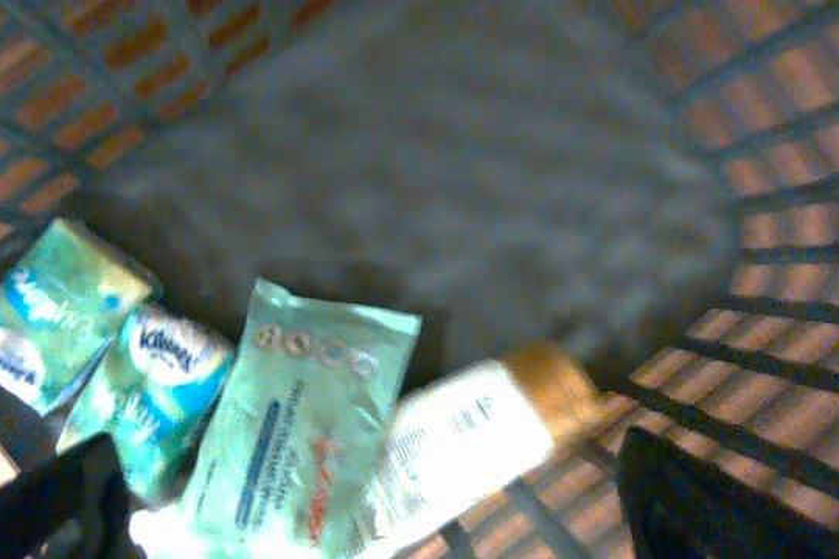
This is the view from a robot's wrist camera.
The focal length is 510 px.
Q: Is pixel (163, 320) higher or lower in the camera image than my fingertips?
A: higher
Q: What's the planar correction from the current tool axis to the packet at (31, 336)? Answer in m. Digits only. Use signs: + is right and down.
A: (-0.147, 0.044)
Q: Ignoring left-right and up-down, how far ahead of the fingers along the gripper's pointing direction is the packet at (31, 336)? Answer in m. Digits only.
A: 0.112
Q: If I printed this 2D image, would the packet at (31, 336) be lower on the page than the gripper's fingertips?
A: no
